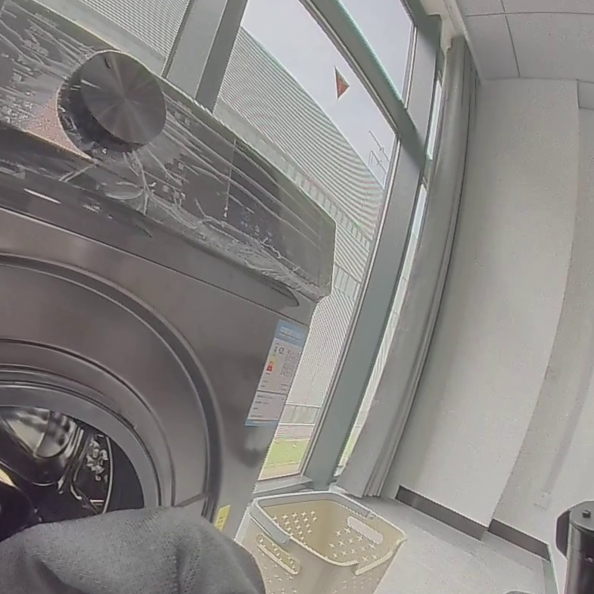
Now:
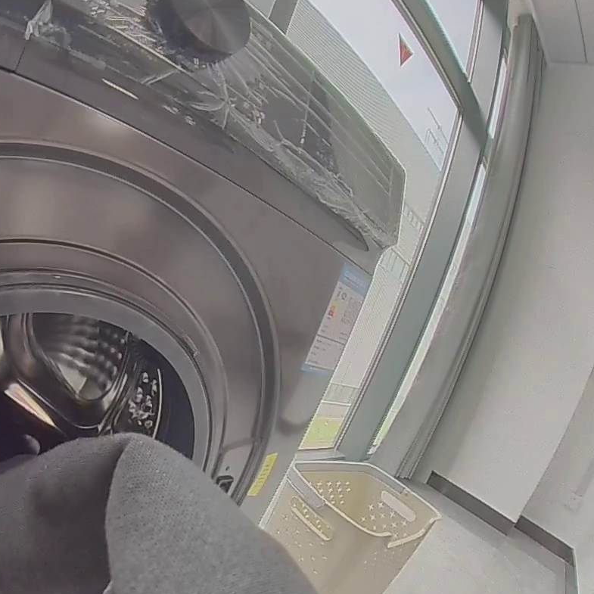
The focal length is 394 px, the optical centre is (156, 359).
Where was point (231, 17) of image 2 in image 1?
[145, 103]
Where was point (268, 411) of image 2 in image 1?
[216, 467]
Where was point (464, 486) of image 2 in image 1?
[433, 497]
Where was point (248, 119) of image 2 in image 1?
[168, 202]
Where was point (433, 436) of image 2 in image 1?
[397, 451]
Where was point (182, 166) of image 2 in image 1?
[106, 255]
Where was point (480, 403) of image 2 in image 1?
[439, 415]
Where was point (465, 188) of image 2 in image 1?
[408, 208]
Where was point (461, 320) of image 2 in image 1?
[413, 337]
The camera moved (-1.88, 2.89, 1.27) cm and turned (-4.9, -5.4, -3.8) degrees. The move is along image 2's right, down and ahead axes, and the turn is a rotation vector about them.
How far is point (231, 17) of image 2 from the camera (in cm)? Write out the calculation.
In image 1: (145, 103)
Lens distortion: too large to triangulate
Depth by eye ≈ 18.1 cm
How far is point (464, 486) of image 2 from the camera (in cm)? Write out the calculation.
In image 1: (433, 497)
Lens distortion: too large to triangulate
Depth by eye ≈ 184.3 cm
